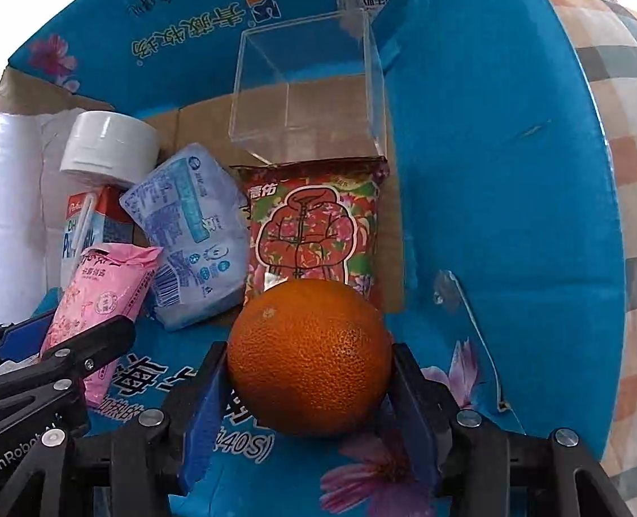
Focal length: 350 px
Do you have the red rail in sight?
No.
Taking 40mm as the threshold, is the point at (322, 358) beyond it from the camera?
Yes.
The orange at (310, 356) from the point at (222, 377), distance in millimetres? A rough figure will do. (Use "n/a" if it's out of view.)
29mm.
